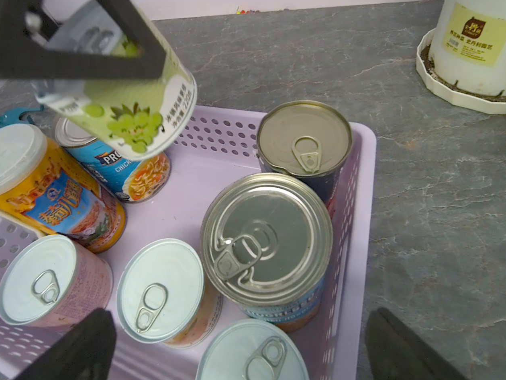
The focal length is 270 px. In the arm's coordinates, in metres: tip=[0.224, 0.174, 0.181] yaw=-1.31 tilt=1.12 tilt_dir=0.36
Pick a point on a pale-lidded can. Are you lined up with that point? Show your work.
Pale-lidded can: pixel (250, 367)
Spot straight below the gripper: (271, 356)
Error right in the picture ~ -0.014 m
Error up in the picture ~ -0.006 m
Picture right, in the arm's axes = (cos(yaw), sin(yaw)) = (cos(-1.31), sin(-1.31)) = (0.258, -0.966)
Picture up, in the arm's axes = (-sin(yaw), cos(yaw)) = (0.966, 0.258)
Move = error right * picture right + error up * picture up = -0.014 * (0.258, -0.966) + (-0.006) * (0.966, 0.258) = (-0.009, 0.012) m
Goal = tip + move = (0.224, 0.174) + (-0.009, 0.012) = (0.215, 0.186) m
Distance to move = sqrt((-0.009)**2 + 0.012**2) = 0.015 m
Lined up (within 0.02 m)? 0.015 < 0.02, so yes
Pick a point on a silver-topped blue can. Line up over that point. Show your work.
Silver-topped blue can: pixel (267, 246)
Spot straight below the gripper: (271, 356)
Error right in the picture ~ 0.006 m
Error up in the picture ~ 0.051 m
Picture right, in the arm's axes = (cos(yaw), sin(yaw)) = (cos(-1.31), sin(-1.31)) = (0.258, -0.966)
Picture up, in the arm's axes = (-sin(yaw), cos(yaw)) = (0.966, 0.258)
Move = error right * picture right + error up * picture up = 0.006 * (0.258, -0.966) + 0.051 * (0.966, 0.258) = (0.051, 0.007) m
Goal = tip + move = (0.224, 0.174) + (0.051, 0.007) = (0.275, 0.181) m
Distance to move = sqrt(0.051**2 + 0.007**2) = 0.051 m
Lined up to begin with (within 0.02 m)? 0.051 >= 0.02, so no
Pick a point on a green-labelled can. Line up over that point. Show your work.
Green-labelled can: pixel (133, 113)
Spot straight below the gripper: (271, 356)
Error right in the picture ~ -0.052 m
Error up in the picture ~ 0.089 m
Picture right, in the arm's axes = (cos(yaw), sin(yaw)) = (cos(-1.31), sin(-1.31)) = (0.258, -0.966)
Picture up, in the arm's axes = (-sin(yaw), cos(yaw)) = (0.966, 0.258)
Move = error right * picture right + error up * picture up = -0.052 * (0.258, -0.966) + 0.089 * (0.966, 0.258) = (0.073, 0.073) m
Goal = tip + move = (0.224, 0.174) + (0.073, 0.073) = (0.297, 0.247) m
Distance to move = sqrt(0.073**2 + 0.073**2) = 0.103 m
Lined up to begin with (within 0.02 m)? 0.103 >= 0.02, so no
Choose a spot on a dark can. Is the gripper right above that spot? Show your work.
Dark can: pixel (305, 142)
Spot straight below the gripper: (271, 356)
Error right in the picture ~ 0.041 m
Error up in the picture ~ 0.129 m
Picture right, in the arm's axes = (cos(yaw), sin(yaw)) = (cos(-1.31), sin(-1.31)) = (0.258, -0.966)
Picture up, in the arm's axes = (-sin(yaw), cos(yaw)) = (0.966, 0.258)
Move = error right * picture right + error up * picture up = 0.041 * (0.258, -0.966) + 0.129 * (0.966, 0.258) = (0.135, -0.006) m
Goal = tip + move = (0.224, 0.174) + (0.135, -0.006) = (0.359, 0.168) m
Distance to move = sqrt(0.135**2 + (-0.006)**2) = 0.135 m
Lined up (within 0.02 m)? 0.135 >= 0.02, so no
